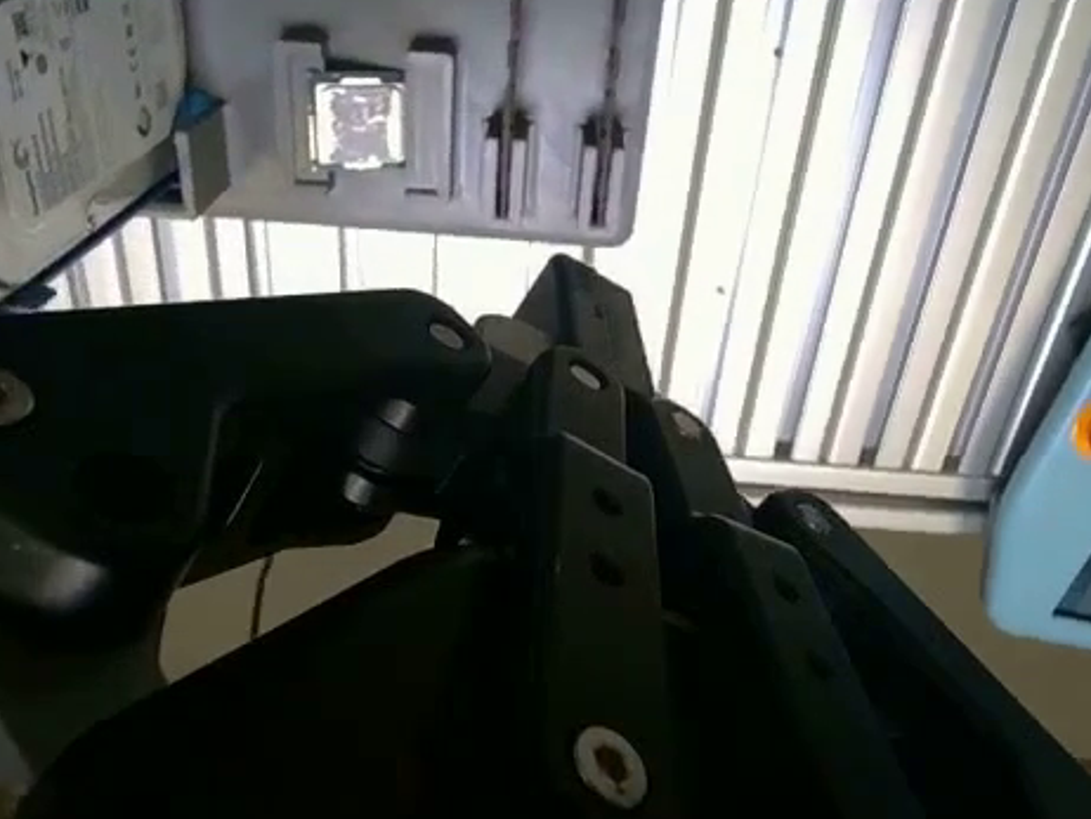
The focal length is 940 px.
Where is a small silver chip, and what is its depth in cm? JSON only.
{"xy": [355, 107], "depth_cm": 34.1}
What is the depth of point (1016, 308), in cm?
39.2
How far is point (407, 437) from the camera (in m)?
0.106
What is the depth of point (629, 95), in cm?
34.4
